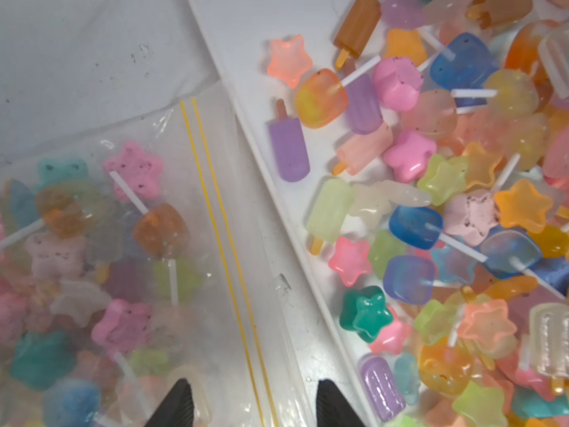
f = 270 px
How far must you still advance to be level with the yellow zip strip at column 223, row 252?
about 5.3cm

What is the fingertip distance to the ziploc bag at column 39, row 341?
about 9.1cm

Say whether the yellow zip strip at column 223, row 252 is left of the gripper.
yes

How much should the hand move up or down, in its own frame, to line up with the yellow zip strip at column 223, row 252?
up 2.3cm

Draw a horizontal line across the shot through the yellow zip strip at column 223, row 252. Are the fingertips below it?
yes

